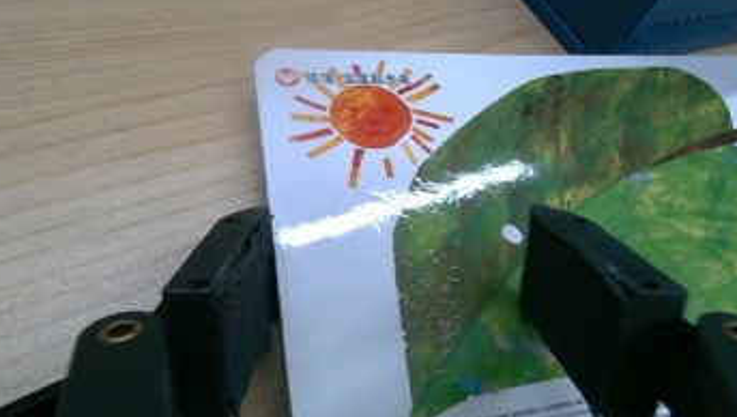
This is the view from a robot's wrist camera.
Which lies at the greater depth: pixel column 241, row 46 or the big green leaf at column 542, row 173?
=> pixel column 241, row 46
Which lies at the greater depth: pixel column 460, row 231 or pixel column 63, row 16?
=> pixel column 63, row 16
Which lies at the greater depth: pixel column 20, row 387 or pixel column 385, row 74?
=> pixel column 385, row 74
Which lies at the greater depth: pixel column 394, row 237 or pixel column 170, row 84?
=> pixel column 170, row 84
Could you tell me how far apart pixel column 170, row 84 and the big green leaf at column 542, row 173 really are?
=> 107 mm
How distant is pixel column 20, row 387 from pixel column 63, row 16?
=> 109 mm
